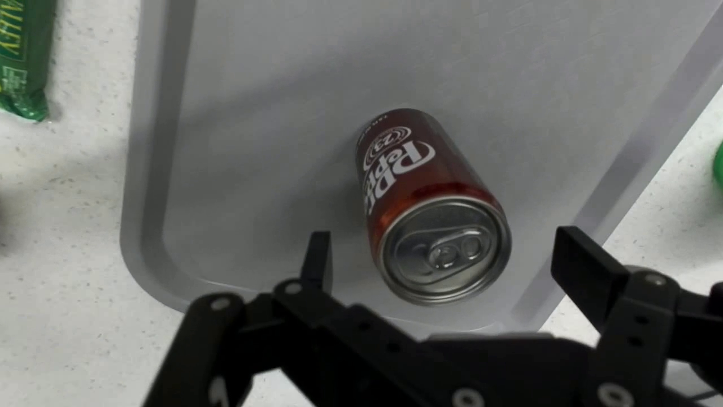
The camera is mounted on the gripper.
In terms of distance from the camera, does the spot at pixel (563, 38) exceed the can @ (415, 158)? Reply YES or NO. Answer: YES
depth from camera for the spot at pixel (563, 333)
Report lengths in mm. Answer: Around 355 mm
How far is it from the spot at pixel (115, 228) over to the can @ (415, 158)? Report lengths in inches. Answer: Around 8.1 in
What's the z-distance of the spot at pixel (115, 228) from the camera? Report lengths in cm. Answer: Around 26.5 cm
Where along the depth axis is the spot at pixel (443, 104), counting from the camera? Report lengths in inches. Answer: Around 9.5 in
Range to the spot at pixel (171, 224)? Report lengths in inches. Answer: Around 10.4 in
